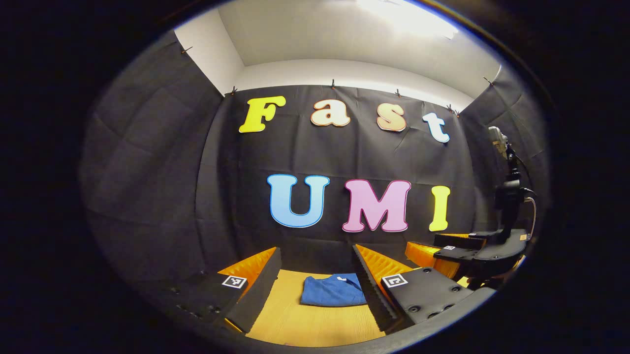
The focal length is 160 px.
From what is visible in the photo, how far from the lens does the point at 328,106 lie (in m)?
0.88

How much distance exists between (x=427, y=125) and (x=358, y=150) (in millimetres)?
556

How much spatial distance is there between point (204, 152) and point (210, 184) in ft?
0.78

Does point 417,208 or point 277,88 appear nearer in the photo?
point 417,208

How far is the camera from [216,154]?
0.86 metres

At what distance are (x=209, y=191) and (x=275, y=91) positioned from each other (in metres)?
0.89

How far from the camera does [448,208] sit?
670 millimetres

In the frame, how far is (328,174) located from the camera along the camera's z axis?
31.83 inches

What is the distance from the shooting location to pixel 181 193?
633 mm

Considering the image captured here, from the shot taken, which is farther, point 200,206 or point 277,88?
point 277,88

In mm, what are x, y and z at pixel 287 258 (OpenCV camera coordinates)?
(-147, 491, 770)

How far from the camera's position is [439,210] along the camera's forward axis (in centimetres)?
68.0

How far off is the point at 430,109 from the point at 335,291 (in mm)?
1373

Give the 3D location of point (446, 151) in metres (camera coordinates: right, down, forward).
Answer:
(0.834, -0.213, 0.716)

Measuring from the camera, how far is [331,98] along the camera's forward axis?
2.870 ft

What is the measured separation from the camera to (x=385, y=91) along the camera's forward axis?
2.910 feet

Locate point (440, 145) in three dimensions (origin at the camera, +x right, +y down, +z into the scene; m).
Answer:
(0.791, -0.253, 0.728)

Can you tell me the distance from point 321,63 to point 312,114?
0.72 m

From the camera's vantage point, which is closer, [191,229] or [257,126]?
[191,229]

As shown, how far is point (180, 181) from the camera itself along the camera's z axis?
0.64 m

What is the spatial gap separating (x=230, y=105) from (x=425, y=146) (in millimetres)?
1373
